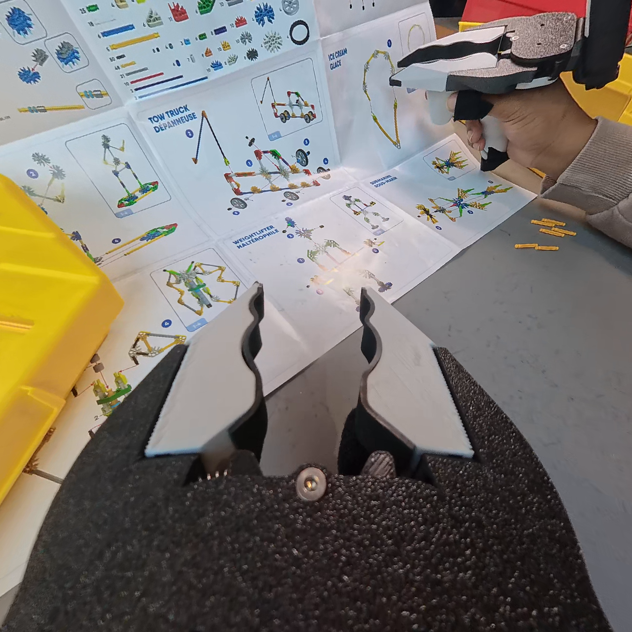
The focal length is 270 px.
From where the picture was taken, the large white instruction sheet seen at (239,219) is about 257 millimeters away.
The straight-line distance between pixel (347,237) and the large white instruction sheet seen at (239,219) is 107 millimeters.
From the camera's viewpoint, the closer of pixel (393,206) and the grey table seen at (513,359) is the grey table seen at (513,359).
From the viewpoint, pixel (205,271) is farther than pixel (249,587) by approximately 178 millimeters.
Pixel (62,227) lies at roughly 220 millimeters from the camera.
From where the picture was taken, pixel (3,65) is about 174 millimeters away.
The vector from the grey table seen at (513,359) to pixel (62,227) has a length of 377 millimeters.
